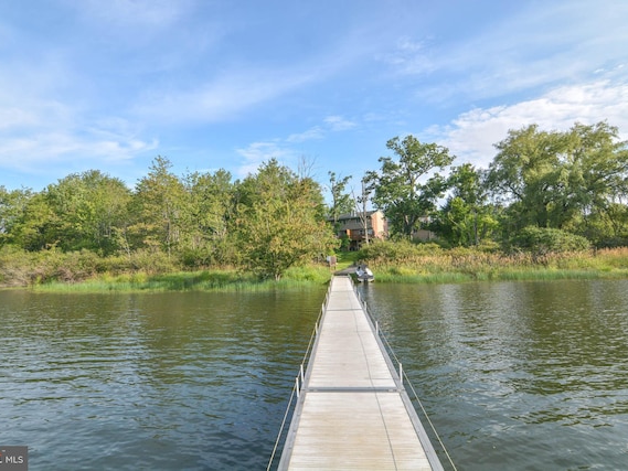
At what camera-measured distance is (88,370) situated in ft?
37.3

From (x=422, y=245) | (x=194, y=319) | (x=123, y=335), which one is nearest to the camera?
(x=123, y=335)

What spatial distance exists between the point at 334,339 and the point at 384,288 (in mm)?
16073

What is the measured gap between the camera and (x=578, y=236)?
3548 cm

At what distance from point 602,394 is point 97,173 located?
3359 inches

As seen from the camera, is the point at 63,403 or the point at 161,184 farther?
the point at 161,184

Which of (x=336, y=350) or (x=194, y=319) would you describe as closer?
(x=336, y=350)

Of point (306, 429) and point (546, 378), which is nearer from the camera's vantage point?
point (306, 429)

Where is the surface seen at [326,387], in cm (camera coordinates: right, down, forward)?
(24, 305, 793)

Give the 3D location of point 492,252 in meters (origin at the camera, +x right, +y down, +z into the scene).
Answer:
(16.58, 1.54, 37.20)

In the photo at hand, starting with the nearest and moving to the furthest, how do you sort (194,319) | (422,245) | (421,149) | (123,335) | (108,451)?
1. (108,451)
2. (123,335)
3. (194,319)
4. (422,245)
5. (421,149)

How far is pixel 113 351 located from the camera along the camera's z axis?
13344 millimetres

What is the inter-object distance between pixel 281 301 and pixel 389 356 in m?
12.9

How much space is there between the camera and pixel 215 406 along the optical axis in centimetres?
848

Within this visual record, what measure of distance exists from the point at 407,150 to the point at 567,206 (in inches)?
785

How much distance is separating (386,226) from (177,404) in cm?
6710

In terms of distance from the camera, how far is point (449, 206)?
52985 millimetres

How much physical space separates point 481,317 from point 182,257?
2826 centimetres

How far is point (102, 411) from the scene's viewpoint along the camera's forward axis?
8445 mm

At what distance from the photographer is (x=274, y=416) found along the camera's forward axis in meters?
7.94

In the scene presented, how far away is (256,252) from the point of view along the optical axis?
30852 mm

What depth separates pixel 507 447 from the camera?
6531 mm

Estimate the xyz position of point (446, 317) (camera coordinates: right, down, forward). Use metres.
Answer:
(5.65, 3.50, 17.08)
